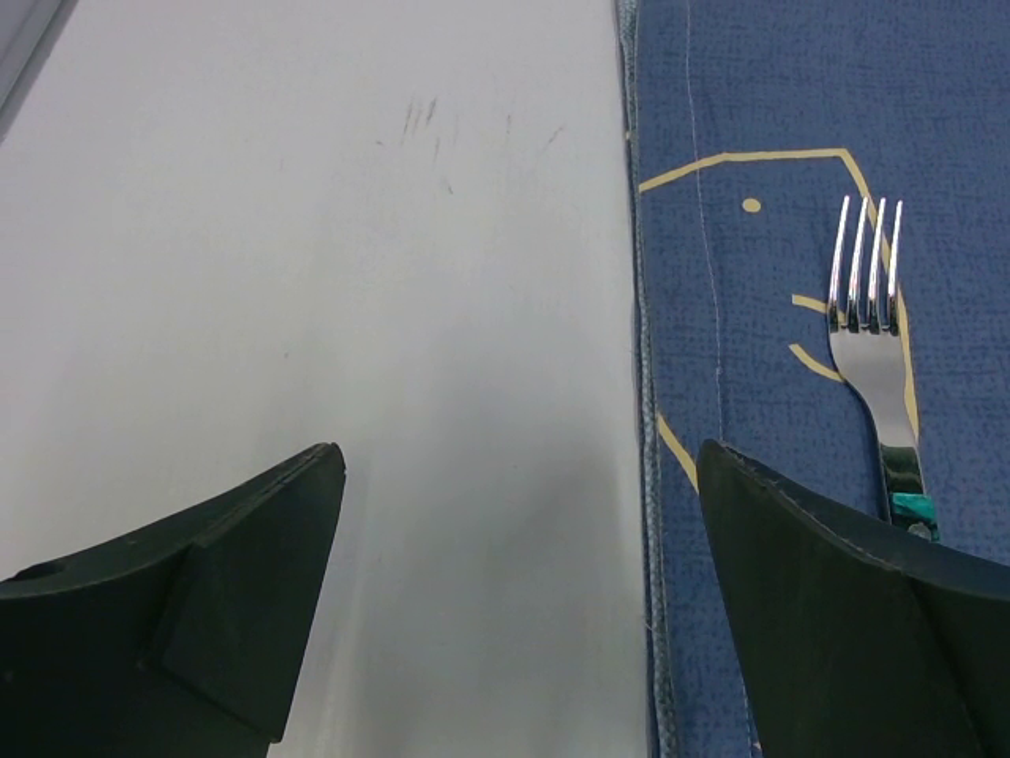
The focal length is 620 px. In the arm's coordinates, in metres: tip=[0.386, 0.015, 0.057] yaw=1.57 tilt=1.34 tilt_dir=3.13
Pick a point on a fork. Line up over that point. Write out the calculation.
Fork: pixel (868, 354)
Spot straight below the gripper: (516, 503)
Error right in the image ≈ 0.116 m
Error up in the image ≈ 0.048 m
Image right, in the arm's axes = (cos(yaw), sin(yaw)) = (cos(1.57), sin(1.57)) = (0.001, 1.000)
Image up, in the arm's axes = (-sin(yaw), cos(yaw)) = (-1.000, 0.001)
Move = error right × image right + error up × image up = 0.116 × (0.001, 1.000) + 0.048 × (-1.000, 0.001) = (-0.048, 0.116) m
Target = tip + move = (0.386, 0.015) + (-0.048, 0.116) = (0.338, 0.131) m
Length of the move = √((-0.048)² + 0.116²) = 0.126 m
Lined up before moving (within 0.02 m)? 0.126 ≥ 0.02, so no
